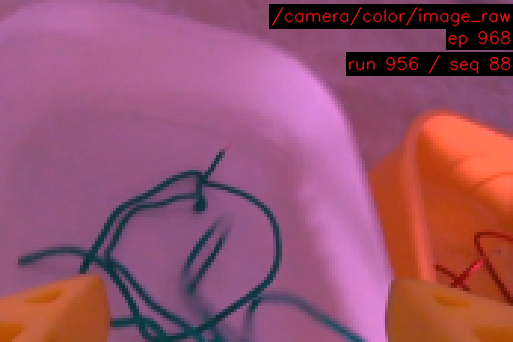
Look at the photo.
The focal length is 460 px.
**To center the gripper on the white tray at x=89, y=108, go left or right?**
left

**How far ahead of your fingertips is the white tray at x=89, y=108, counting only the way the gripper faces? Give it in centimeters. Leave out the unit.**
13.9

